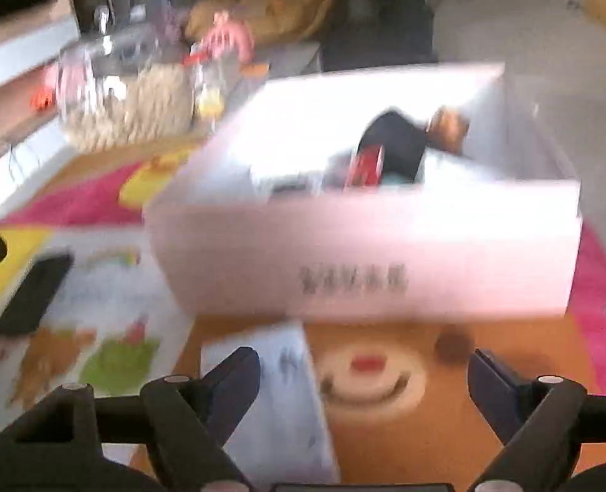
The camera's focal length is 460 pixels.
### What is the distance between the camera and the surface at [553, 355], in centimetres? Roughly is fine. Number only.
17

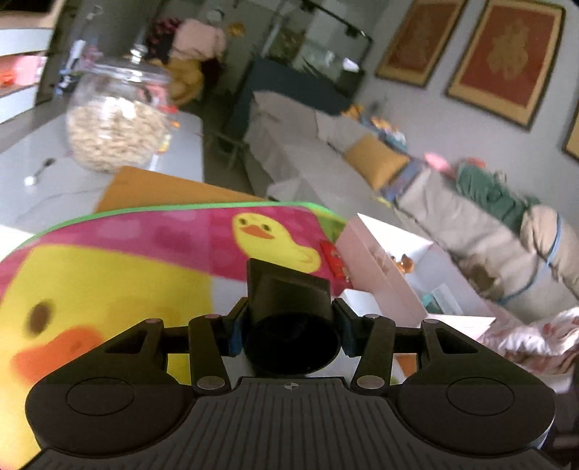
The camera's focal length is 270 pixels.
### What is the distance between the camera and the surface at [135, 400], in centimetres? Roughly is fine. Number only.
5

